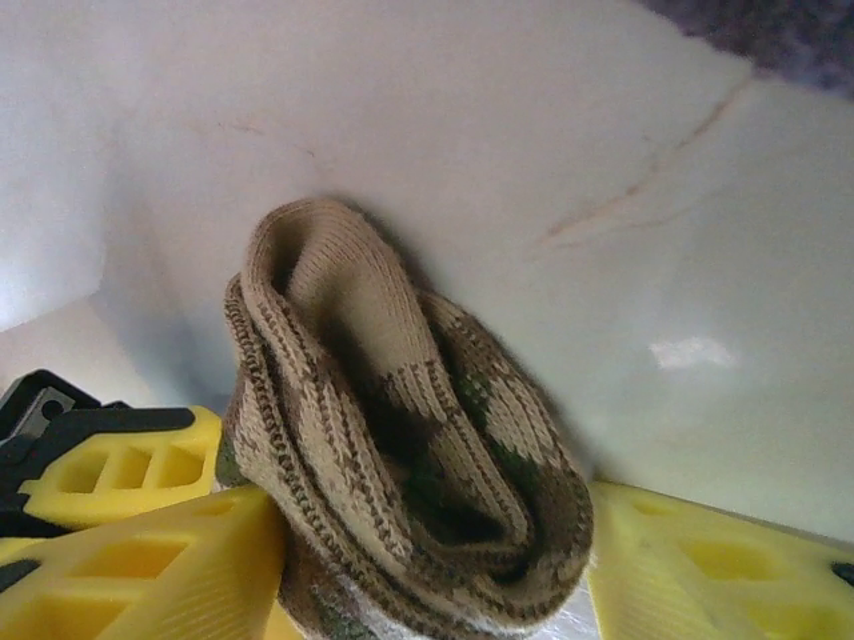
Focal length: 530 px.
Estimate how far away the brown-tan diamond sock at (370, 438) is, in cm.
8.1
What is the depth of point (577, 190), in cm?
6.5
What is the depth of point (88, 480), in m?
0.121
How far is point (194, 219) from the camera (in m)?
0.126
